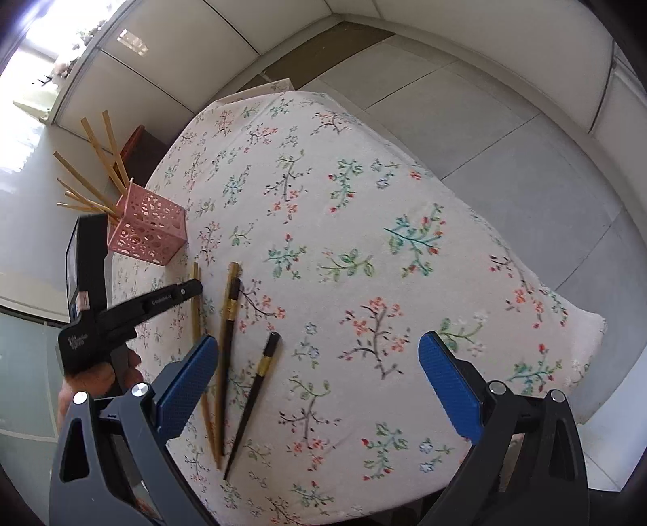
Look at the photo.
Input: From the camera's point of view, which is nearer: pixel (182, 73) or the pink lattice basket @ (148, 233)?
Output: the pink lattice basket @ (148, 233)
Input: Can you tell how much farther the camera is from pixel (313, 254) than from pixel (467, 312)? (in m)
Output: 0.064 meters
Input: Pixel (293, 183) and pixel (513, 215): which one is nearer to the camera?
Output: pixel (293, 183)
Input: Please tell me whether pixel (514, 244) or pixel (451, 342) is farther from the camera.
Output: pixel (514, 244)
